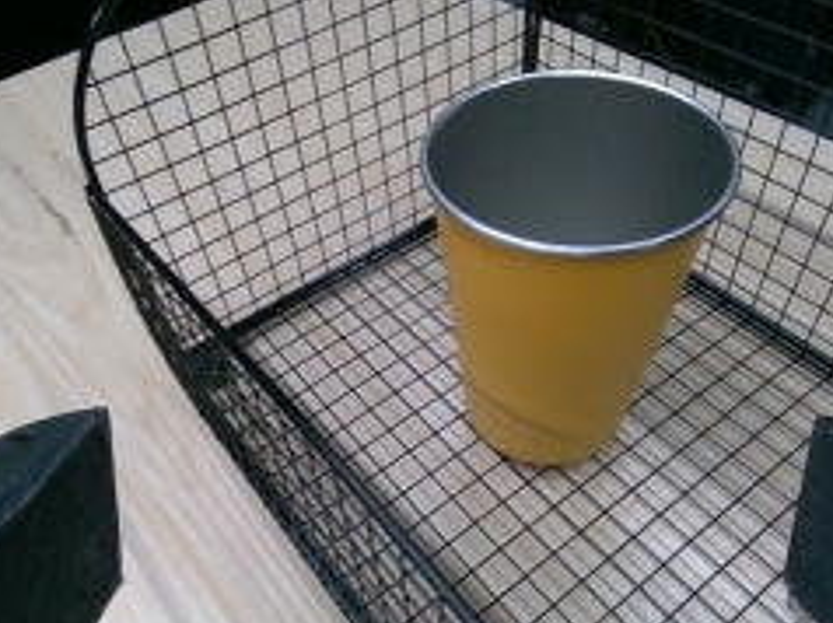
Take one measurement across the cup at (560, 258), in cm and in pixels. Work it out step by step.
Actual size ≈ 7.5 cm
Edge pixels: (432, 194), (670, 313)
Apparent size = √((670 − 432)² + (313 − 194)²) = 266 px
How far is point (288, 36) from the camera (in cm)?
52.6
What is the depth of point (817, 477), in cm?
8.8
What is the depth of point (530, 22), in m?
0.33
